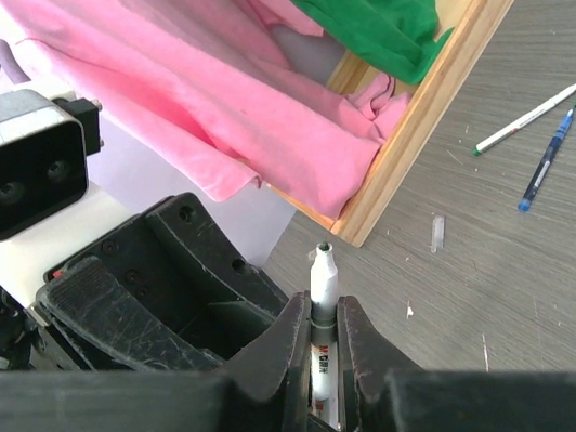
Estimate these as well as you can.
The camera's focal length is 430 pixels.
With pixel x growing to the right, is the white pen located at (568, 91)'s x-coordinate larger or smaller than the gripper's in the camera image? larger
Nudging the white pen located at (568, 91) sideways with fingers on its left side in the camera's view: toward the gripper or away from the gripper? away from the gripper
